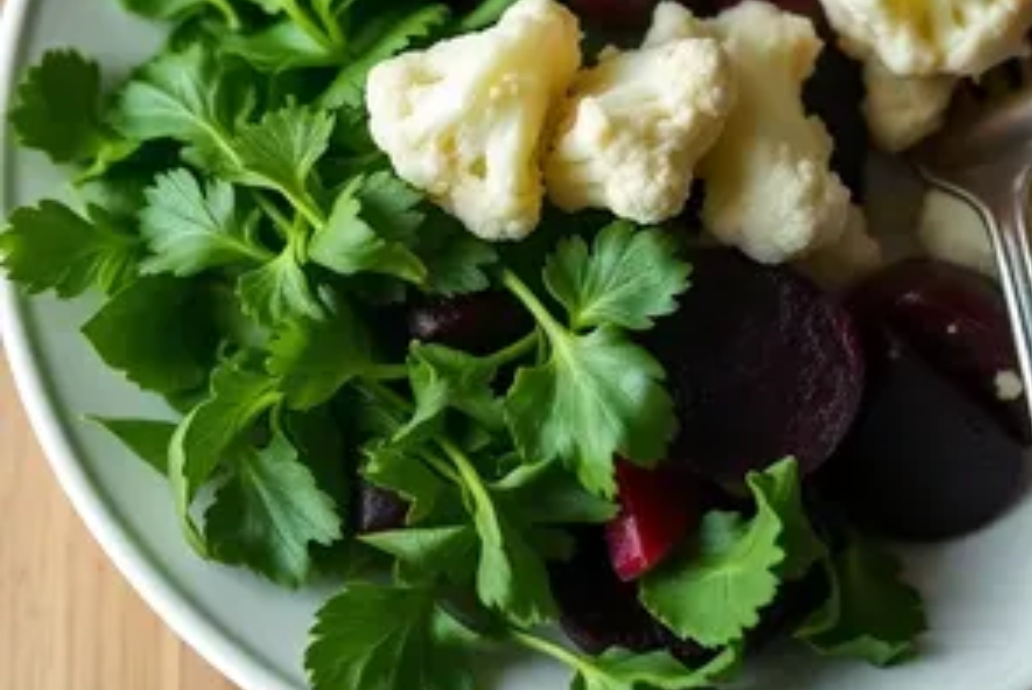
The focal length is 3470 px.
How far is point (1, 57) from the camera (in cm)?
63.2
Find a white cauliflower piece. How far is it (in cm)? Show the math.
Location: (771, 141)
Edge pixels: (760, 1), (774, 260)
Size in the image = √((774 − 760)² + (260 − 1)²) = 259 px
True size ≈ 4.5 cm
Depth = focal length × true size ÷ size in the image = 3470 × 4.5 ÷ 259 = 60.3 cm
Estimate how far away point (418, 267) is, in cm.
59.2
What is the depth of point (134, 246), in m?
0.620
